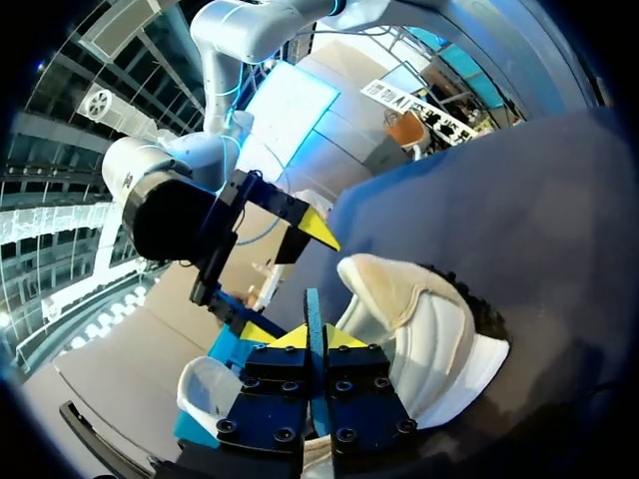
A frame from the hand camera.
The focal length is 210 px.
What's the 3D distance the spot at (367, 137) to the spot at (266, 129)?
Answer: About 0.97 m
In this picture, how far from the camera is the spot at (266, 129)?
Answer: About 1.66 m
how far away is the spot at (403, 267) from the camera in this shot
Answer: About 0.10 m
